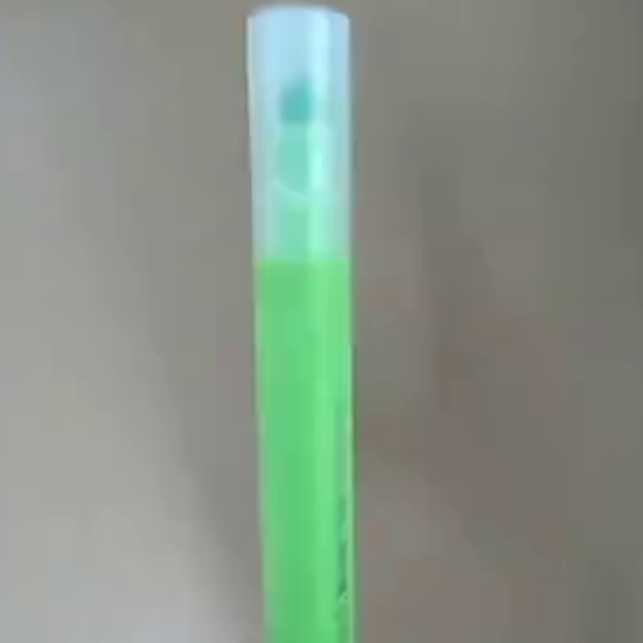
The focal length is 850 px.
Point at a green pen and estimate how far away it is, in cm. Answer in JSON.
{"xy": [300, 44], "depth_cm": 12.3}
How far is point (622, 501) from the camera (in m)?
0.33
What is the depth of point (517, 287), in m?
0.33
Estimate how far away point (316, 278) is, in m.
0.13
